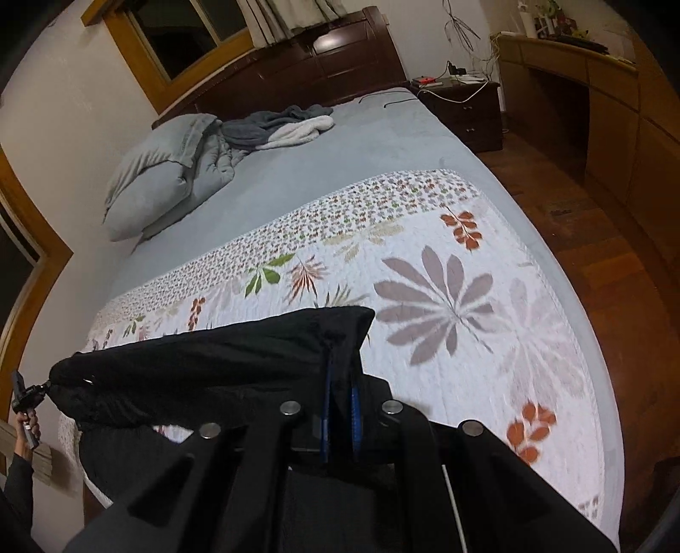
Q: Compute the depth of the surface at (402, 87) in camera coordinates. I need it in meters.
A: ~1.168 m
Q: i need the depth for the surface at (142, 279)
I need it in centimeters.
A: ~86.0 cm
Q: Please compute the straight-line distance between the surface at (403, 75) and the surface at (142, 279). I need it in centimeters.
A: ~173.5 cm
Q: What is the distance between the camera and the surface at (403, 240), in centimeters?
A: ~41.8 cm
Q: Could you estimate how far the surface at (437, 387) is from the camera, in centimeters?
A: ~25.9 cm
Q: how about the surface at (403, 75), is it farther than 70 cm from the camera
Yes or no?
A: Yes
